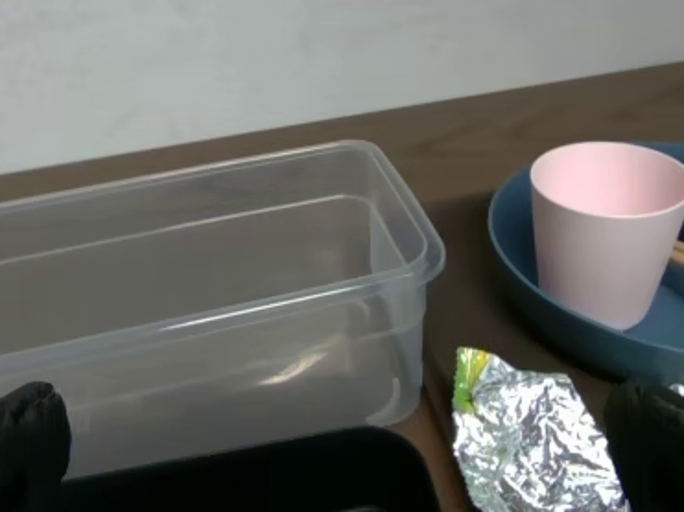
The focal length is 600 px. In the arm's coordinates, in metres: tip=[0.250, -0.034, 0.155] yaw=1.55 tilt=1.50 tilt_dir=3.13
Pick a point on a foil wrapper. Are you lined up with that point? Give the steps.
Foil wrapper: pixel (541, 453)
Going straight down, the gripper lands: below the picture
Gap right in the picture ≈ 0.072 m
Gap up in the picture ≈ 0.090 m
Picture right, in the arm's axes = (cos(yaw), sin(yaw)) = (cos(1.55), sin(1.55)) = (0.021, 1.000)
Picture up, in the arm's axes = (-sin(yaw), cos(yaw)) = (-1.000, 0.021)
Move = gap right × picture right + gap up × picture up = 0.072 × (0.021, 1.000) + 0.090 × (-1.000, 0.021) = (-0.088, 0.074) m
New position = tip + move = (0.250, -0.034) + (-0.088, 0.074) = (0.162, 0.040) m
Length of the move = √((-0.088)² + 0.074²) = 0.115 m
Lined up (within 0.02 m)? 0.115 ≥ 0.02, so no
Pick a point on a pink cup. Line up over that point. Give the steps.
Pink cup: pixel (609, 227)
Going straight down, the gripper lands: below the picture
Gap right in the picture ≈ 0.119 m
Gap up in the picture ≈ 0.163 m
Picture right, in the arm's axes = (cos(yaw), sin(yaw)) = (cos(1.55), sin(1.55)) = (0.021, 1.000)
Picture up, in the arm's axes = (-sin(yaw), cos(yaw)) = (-1.000, 0.021)
Move = gap right × picture right + gap up × picture up = 0.119 × (0.021, 1.000) + 0.163 × (-1.000, 0.021) = (-0.161, 0.122) m
New position = tip + move = (0.250, -0.034) + (-0.161, 0.122) = (0.089, 0.088) m
Length of the move = √((-0.161)² + 0.122²) = 0.202 m
Lined up already (within 0.02 m)? 0.202 ≥ 0.02, so no
